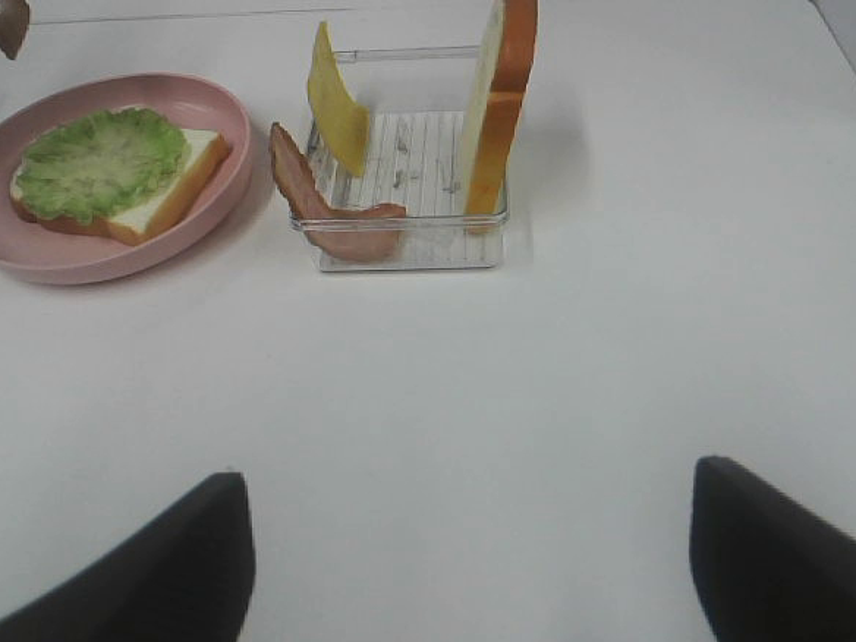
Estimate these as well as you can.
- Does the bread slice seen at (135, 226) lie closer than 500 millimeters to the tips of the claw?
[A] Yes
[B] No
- A
